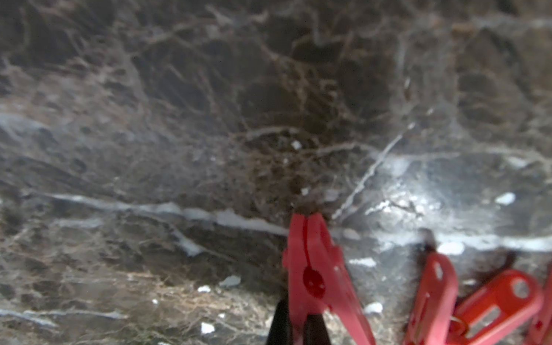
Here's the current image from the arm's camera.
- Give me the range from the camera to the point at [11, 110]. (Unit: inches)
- Its depth is about 3 in.
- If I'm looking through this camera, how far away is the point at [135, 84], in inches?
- The point at [135, 84] sits about 3 in away.
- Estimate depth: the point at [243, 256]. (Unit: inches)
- The depth is 3 in.
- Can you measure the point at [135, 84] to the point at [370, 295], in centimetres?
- Roughly 10 cm.
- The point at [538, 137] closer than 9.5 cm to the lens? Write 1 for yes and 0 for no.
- 1
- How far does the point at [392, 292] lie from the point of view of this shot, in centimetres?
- Approximately 9 cm.
